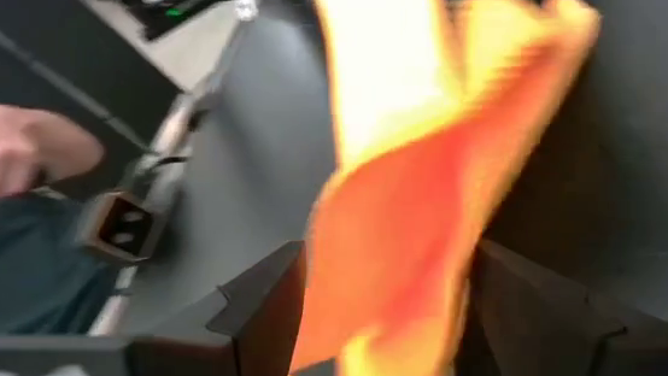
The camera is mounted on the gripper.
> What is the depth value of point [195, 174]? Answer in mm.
Around 339 mm.
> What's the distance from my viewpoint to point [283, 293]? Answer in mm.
Around 81 mm.
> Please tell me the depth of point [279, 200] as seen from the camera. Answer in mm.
Around 259 mm.
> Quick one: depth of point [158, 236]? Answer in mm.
Around 315 mm.
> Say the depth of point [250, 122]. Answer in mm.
Around 336 mm.
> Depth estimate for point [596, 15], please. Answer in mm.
Around 200 mm.
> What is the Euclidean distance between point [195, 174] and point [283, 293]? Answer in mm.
Around 281 mm.
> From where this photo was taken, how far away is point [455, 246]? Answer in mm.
Around 107 mm.
